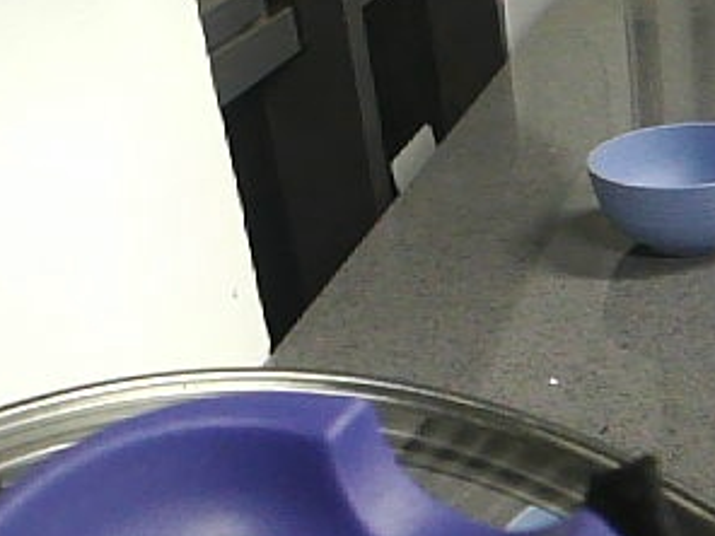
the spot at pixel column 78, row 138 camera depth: 65.7 centimeters
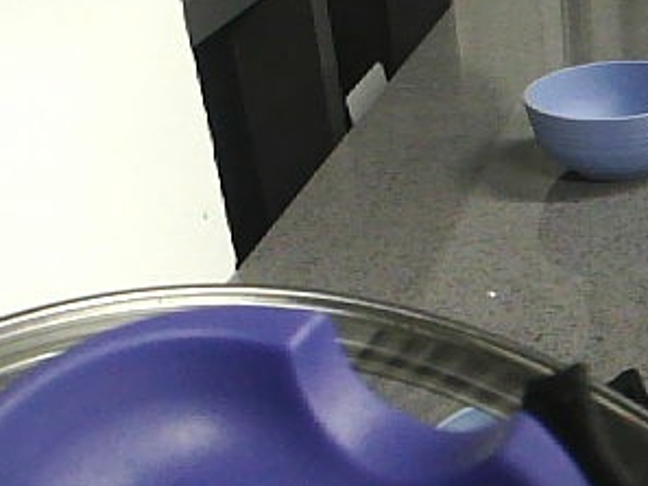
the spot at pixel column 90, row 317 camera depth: 20.9 centimeters
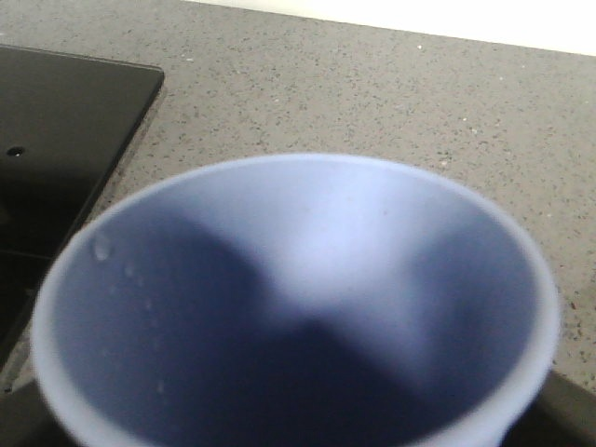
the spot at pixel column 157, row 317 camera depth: 9.2 centimeters
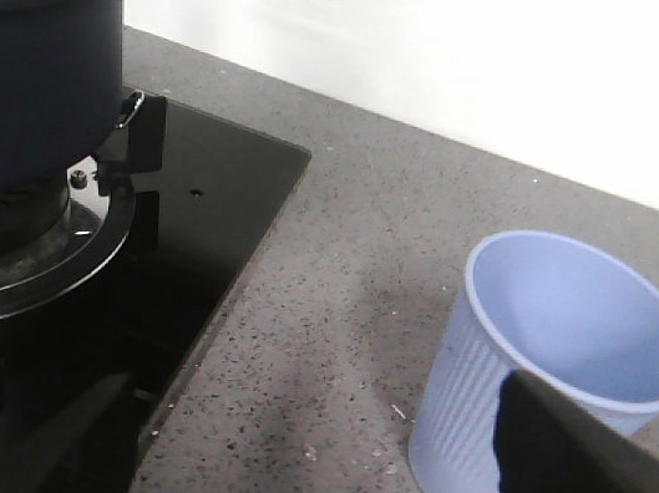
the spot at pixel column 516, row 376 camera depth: 10.7 centimeters
